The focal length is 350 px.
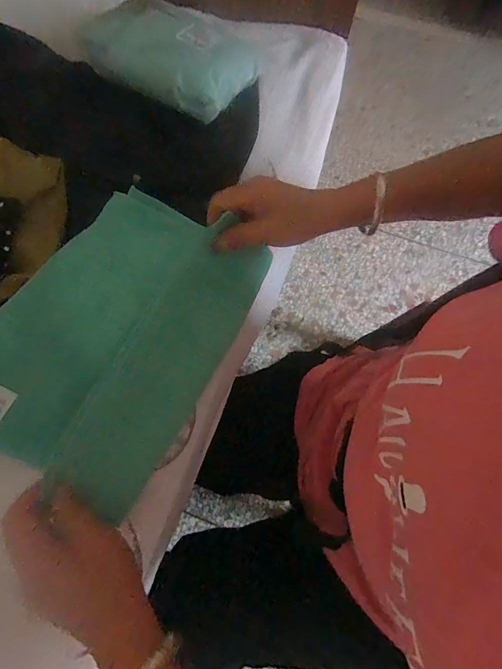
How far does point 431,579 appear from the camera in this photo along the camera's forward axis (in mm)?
196

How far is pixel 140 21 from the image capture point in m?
0.42

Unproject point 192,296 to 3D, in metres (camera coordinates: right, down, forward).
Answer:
(-0.069, -0.045, 0.402)

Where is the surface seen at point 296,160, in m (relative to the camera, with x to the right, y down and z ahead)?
(0.066, -0.254, 0.498)

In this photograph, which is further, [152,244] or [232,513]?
[232,513]

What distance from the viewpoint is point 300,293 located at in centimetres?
101.1

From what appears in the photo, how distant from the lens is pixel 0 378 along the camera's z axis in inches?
12.41

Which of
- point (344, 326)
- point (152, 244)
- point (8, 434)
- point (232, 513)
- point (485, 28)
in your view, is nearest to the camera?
point (8, 434)

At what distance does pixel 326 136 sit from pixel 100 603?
1.909 feet

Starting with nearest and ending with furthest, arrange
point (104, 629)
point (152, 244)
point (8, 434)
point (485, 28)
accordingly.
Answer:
point (104, 629) < point (8, 434) < point (152, 244) < point (485, 28)

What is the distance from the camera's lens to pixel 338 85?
1.656ft

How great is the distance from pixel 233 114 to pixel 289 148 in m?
0.09

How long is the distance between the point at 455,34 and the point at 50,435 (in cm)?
181.9

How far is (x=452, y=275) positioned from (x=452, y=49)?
941 millimetres

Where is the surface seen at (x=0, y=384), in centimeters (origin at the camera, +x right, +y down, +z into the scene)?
(-23.1, 4.6, 31.6)

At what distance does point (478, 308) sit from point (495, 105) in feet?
4.83

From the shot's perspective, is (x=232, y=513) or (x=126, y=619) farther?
(x=232, y=513)

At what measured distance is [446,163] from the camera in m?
0.32

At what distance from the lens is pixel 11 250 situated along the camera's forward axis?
13.72 inches

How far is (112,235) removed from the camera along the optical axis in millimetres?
378

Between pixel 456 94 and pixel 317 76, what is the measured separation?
1090mm

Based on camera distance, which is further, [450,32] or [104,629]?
[450,32]

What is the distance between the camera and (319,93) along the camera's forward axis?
1.646 ft
